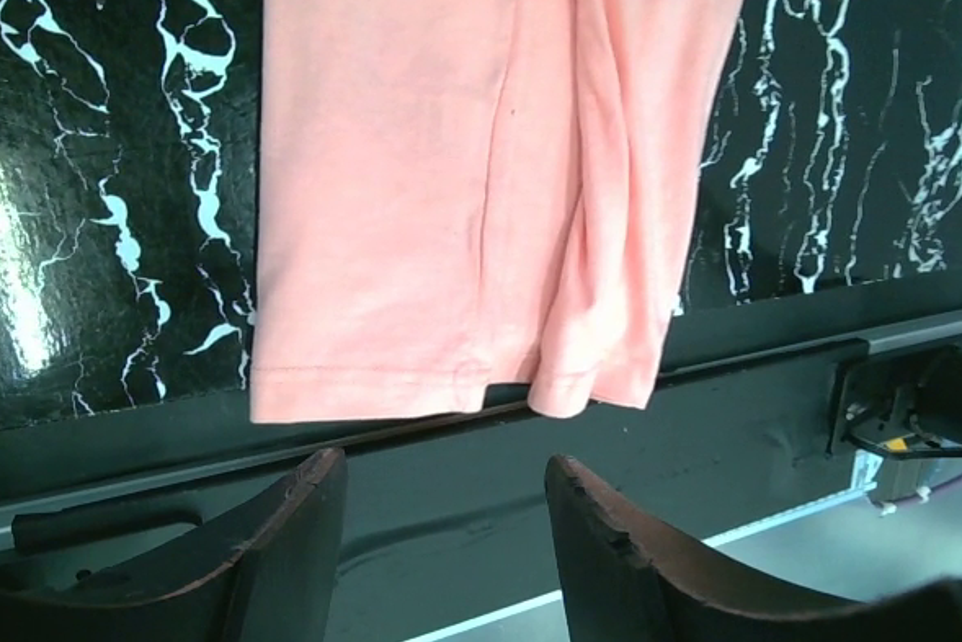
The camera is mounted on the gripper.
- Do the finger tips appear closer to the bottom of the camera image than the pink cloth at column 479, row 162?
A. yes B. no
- A
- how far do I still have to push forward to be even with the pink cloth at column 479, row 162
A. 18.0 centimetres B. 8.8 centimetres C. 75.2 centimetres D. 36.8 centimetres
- A
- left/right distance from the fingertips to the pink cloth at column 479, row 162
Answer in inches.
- 0.5 inches to the right.
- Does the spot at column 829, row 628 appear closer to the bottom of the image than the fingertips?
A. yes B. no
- A
